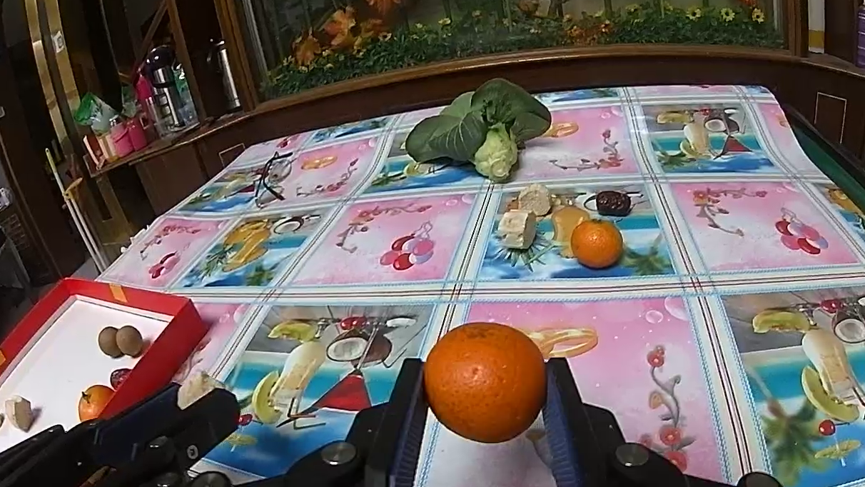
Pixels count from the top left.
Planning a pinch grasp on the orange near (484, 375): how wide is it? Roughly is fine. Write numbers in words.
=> Three centimetres
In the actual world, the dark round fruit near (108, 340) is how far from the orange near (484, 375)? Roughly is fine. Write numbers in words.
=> Thirty-one centimetres
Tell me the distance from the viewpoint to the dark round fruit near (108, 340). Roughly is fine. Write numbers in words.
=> Twenty-three centimetres
